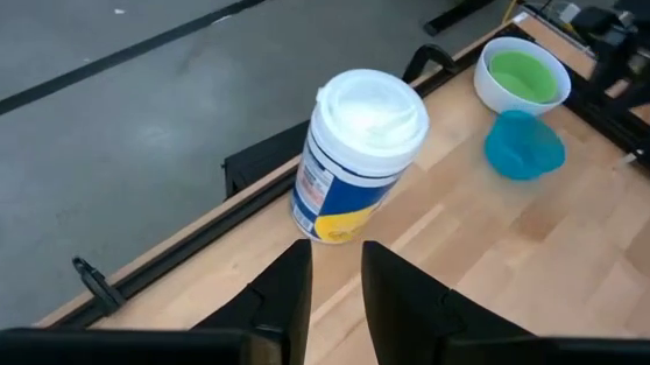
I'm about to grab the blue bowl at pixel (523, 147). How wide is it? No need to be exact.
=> Maybe 111mm.
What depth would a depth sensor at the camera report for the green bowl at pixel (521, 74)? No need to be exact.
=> 674mm or so.
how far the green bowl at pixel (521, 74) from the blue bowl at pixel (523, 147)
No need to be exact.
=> Best guess: 181mm.
